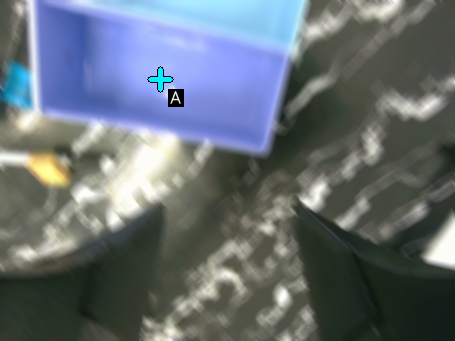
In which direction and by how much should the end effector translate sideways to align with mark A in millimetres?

62 mm to the left

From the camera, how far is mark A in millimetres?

255 mm

